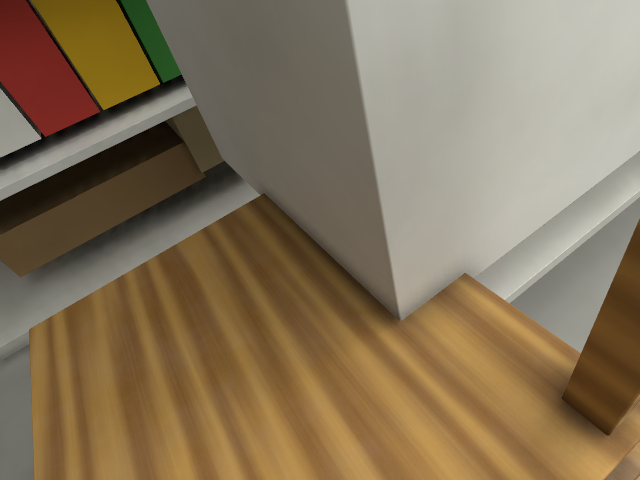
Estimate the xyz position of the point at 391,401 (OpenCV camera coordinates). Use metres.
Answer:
(0.068, 0.153, 0.373)

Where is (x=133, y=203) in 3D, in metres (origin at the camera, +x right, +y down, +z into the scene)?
(-0.662, -0.130, 1.394)

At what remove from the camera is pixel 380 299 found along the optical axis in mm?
448

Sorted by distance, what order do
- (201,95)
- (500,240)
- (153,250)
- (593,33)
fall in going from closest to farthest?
(593,33), (500,240), (201,95), (153,250)

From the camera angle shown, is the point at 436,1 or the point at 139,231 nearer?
the point at 436,1

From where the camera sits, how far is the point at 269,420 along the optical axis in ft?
1.27

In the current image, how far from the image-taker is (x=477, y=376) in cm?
37.0

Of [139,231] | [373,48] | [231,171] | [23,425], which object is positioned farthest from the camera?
[231,171]

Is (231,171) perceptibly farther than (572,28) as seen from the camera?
Yes

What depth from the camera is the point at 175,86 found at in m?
1.33

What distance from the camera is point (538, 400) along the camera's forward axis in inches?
13.53

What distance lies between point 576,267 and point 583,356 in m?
0.88

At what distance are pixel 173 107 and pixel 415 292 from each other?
106.8cm

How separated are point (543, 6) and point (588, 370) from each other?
27.8 cm

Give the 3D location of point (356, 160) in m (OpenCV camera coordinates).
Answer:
(0.029, -0.063, 0.310)

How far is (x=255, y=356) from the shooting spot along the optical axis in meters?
0.44

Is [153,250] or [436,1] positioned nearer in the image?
[436,1]

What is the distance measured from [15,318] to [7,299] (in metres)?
0.14

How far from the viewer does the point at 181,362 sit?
0.46 meters

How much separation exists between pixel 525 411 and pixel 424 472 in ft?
0.34

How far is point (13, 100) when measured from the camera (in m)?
1.11

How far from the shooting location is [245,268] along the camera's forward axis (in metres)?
0.55

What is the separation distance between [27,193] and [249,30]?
55.91 inches
